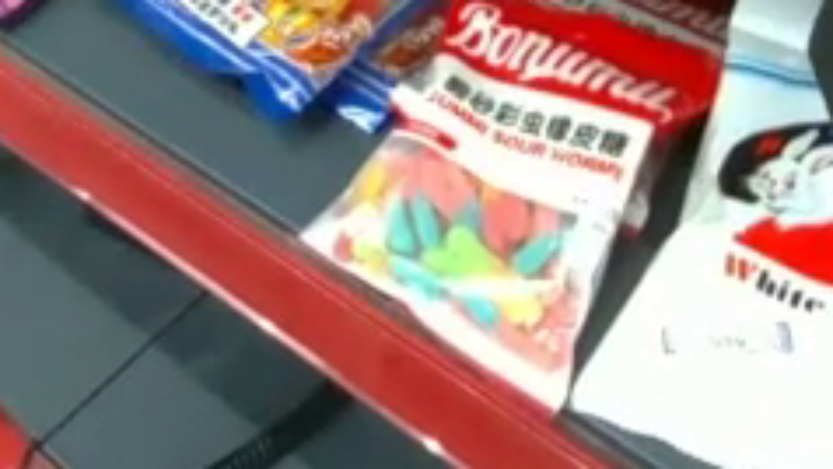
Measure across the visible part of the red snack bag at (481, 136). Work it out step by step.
Physical span: about 11.3 cm
Opposite edges: (402, 86), (618, 223)
Apparent span = sqrt((618 - 402)^2 + (223 - 86)^2) = 256 px
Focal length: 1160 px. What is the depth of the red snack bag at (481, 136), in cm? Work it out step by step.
Distance from the camera = focal length * physical span / apparent span = 1160 * 11.3 / 256 = 51.2 cm
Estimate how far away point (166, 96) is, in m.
0.570
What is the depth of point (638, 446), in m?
0.437
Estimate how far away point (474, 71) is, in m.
0.529
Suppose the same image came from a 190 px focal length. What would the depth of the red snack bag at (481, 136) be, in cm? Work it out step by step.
Distance from the camera = focal length * physical span / apparent span = 190 * 11.3 / 256 = 8.4 cm
